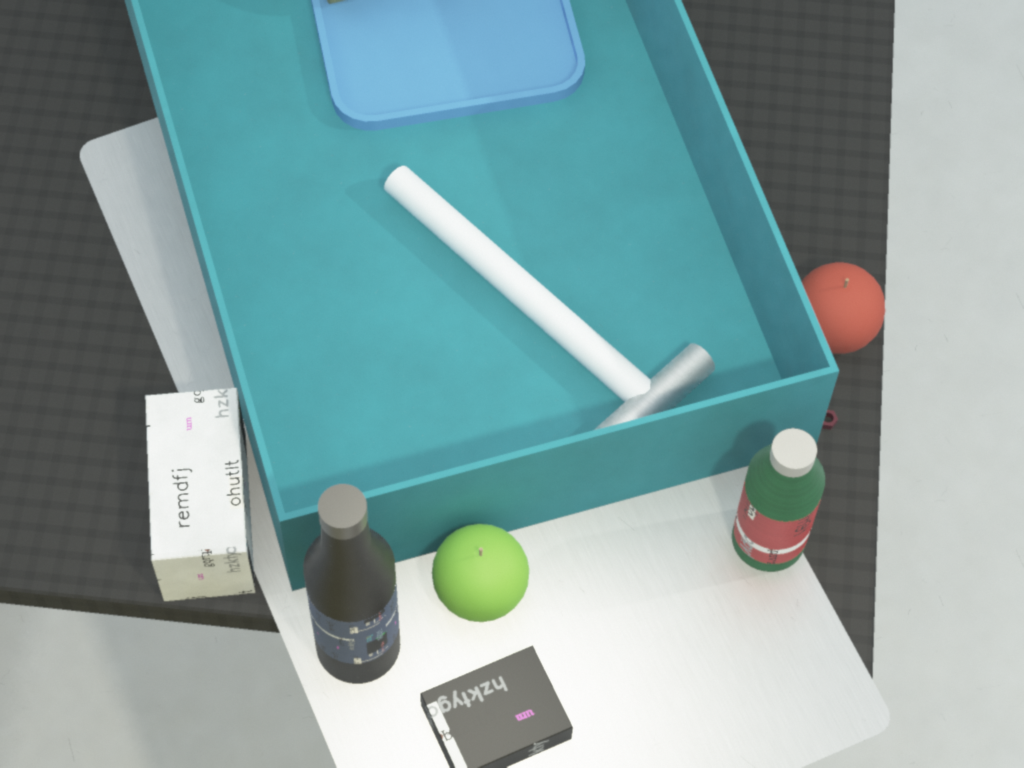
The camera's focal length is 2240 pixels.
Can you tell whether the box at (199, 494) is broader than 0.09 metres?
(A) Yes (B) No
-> B
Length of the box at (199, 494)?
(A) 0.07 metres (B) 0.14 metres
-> B
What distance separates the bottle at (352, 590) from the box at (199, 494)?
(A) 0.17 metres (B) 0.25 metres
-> A
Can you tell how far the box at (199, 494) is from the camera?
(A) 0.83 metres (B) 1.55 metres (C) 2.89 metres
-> B
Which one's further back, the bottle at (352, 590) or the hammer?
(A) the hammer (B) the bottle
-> A
